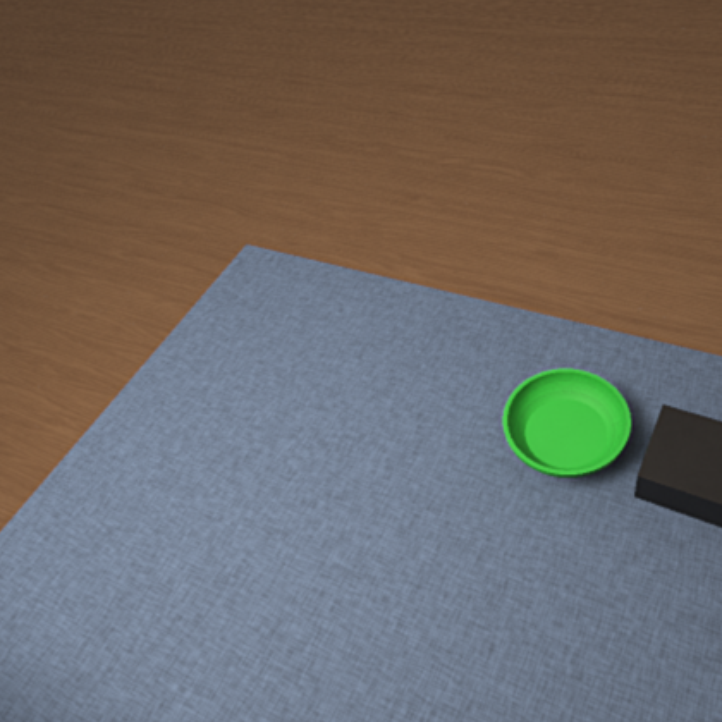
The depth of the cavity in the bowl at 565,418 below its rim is 3 cm.
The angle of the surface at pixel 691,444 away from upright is 90 deg.
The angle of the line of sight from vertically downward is 41 deg.
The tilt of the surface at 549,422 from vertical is 90 deg.
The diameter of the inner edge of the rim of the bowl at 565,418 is 12 cm.
